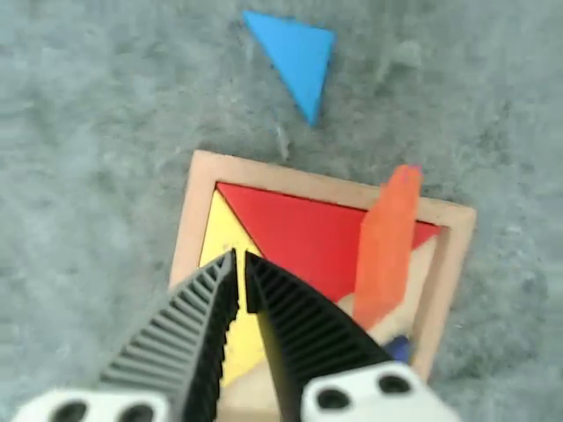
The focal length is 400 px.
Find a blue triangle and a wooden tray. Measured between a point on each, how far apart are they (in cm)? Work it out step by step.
Blue triangle: pixel (298, 53), depth ~ 15.0 cm
Wooden tray: pixel (264, 178), depth ~ 15.4 cm
Difference across the image ~ 4.8 cm
Depth difference = 15.4 - 15.0 = 0.4 cm
Distance = sqrt(difference across the image**2 + depth difference**2) = sqrt(4.8**2 + 0.4**2) = 4.8 cm
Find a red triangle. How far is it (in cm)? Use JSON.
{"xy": [300, 233], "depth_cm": 16.1}
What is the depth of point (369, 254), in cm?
15.2
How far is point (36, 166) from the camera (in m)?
0.15
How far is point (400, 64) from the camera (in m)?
0.17
